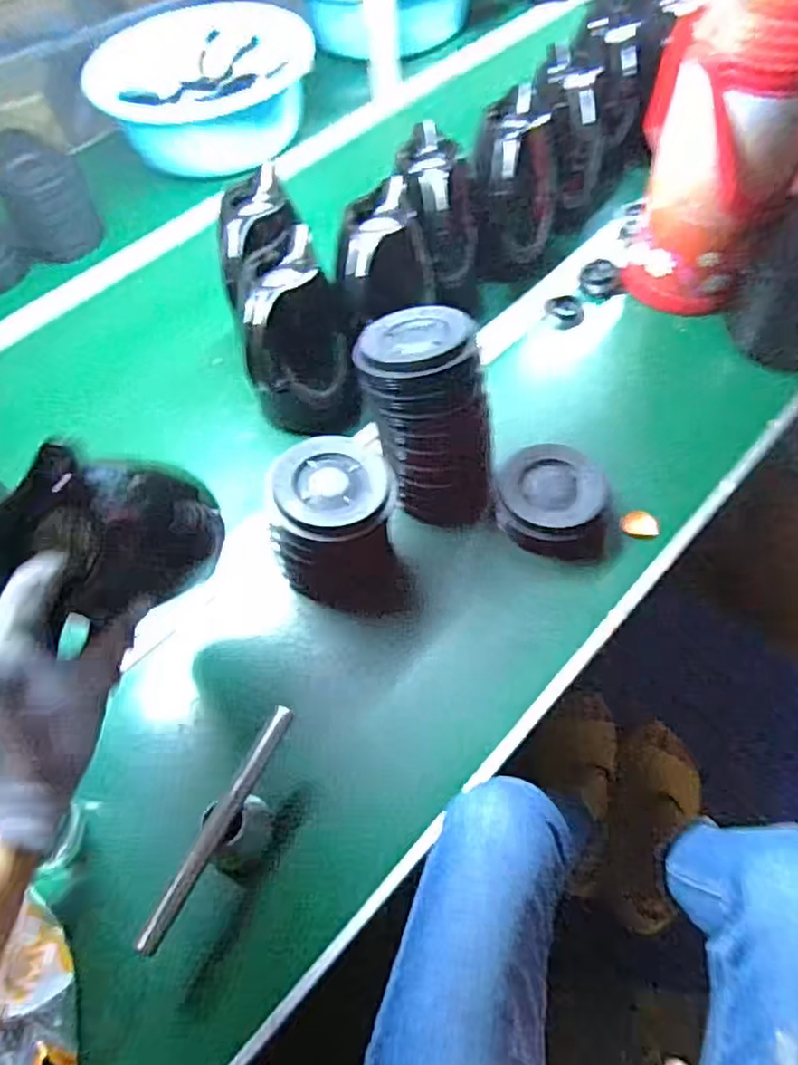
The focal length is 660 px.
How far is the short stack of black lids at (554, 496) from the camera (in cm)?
72.7
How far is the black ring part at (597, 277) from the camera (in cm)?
92.2
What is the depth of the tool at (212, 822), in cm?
55.1
